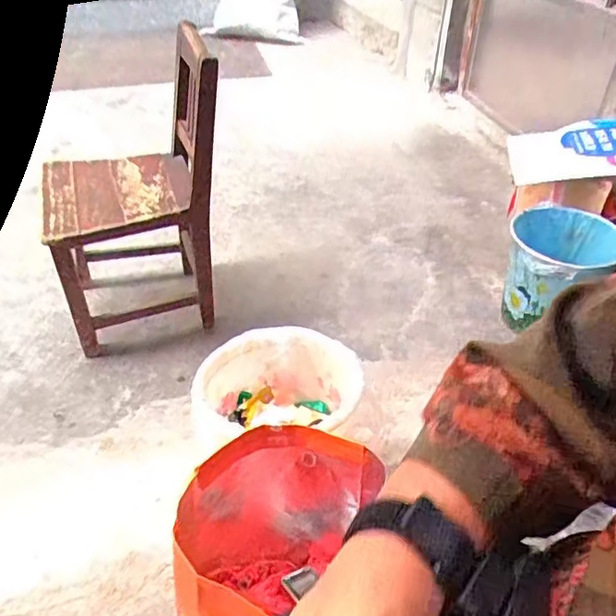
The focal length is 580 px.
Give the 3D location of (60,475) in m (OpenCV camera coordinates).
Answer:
(-0.406, 0.275, 0.948)

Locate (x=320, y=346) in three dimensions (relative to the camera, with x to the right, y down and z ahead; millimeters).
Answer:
(19, 58, 872)

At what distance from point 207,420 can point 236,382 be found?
0.406 feet

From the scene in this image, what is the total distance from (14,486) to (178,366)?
13.97 inches

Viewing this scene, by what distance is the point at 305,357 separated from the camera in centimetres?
88.4

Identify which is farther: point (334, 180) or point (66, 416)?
point (334, 180)

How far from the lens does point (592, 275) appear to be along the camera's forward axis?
39.90 inches

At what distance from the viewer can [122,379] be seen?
111.9cm

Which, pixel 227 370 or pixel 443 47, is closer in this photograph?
pixel 227 370

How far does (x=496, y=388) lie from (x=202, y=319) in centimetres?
96.5

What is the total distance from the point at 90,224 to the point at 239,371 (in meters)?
0.39

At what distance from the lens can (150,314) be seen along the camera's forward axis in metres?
1.19

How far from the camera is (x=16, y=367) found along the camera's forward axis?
3.744 ft

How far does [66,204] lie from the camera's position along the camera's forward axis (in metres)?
1.06

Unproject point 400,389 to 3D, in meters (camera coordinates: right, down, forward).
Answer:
(0.174, 0.153, 1.085)

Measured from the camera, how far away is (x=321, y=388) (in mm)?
896

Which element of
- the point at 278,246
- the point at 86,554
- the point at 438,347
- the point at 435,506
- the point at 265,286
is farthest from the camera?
the point at 278,246

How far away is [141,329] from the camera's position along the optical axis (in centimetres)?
119.3

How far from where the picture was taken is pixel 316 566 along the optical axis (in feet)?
2.62

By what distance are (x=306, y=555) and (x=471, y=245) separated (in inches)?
35.28

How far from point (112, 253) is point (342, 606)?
1.22 meters

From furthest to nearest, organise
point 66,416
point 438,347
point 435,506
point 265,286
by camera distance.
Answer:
point 265,286, point 438,347, point 66,416, point 435,506

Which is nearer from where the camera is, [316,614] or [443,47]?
[316,614]
